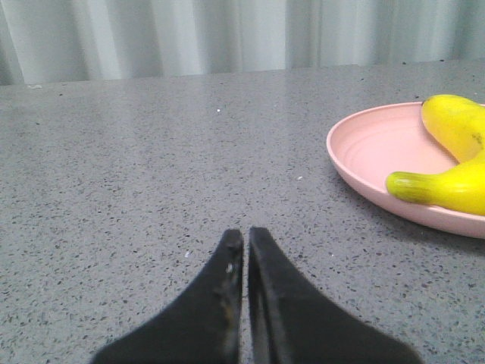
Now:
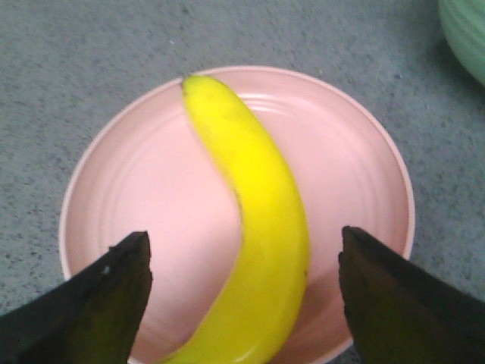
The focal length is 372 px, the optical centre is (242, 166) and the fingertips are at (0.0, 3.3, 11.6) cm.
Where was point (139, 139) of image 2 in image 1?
[373, 131]
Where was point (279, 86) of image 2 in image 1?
out of view
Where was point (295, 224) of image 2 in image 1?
out of view
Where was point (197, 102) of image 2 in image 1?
[440, 100]
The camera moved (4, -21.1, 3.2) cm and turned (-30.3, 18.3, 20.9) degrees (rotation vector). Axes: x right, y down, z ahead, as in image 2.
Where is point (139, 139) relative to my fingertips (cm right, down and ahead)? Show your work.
In image 1: (373, 131)
Lens distortion: small
Corrected for the turn = (373, 131) rotated by (30.3, -18.3, -20.9) degrees = (199, -123)
Shift in y = -123 - 139 = -262 px
Pixels from centre = -123 - 166 = -289 px
Depth = (focal length * move down - pixels from centre * move ahead) / shift = (372 * (-21.1) - (-289) * 3.2) / (-262) = (-7849.2 - (-924.8)) / (-262) = -6924.4 / (-262) = 26.4 cm
Right of the camera = (x - centre x) * depth / focal length = (139 - 242) * 26.4 / 372 = -7.3 cm
Down from the camera = (y - centre y) * depth / focal length = (139 - 166) * 26.4 / 372 = -1.9 cm
From the fingertips = (right, down, depth) - fingertips = (-7.3, -1.9, 26.4) - (0.0, 3.3, 11.6) = (-7.3, -5.2, 14.8) cm
Would closing now pinch that exact spot? no
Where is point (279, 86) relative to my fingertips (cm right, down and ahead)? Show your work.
In image 1: out of view, so can't triangulate
Depth by eye ~ 27.2 cm
Right of the camera = (x - centre x) * depth / focal length = (279 - 242) * 27.2 / 372 = 2.7 cm
Down from the camera = (y - centre y) * depth / focal length = (86 - 166) * 27.2 / 372 = -5.8 cm
From the fingertips = (right, down, depth) - fingertips = (2.7, -5.8, 27.2) - (0.0, 3.3, 11.6) = (2.7, -9.1, 15.6) cm
Would closing now pinch that exact spot? no
